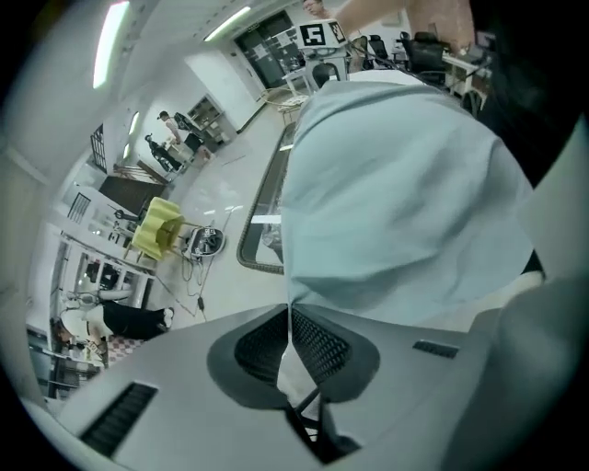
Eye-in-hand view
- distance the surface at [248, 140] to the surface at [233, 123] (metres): 1.1
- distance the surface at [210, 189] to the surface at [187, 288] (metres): 1.6
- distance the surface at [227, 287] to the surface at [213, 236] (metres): 0.6
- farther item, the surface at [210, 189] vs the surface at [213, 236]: surface at [210, 189]
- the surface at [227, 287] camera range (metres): 1.1
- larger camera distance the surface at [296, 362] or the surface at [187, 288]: surface at [187, 288]
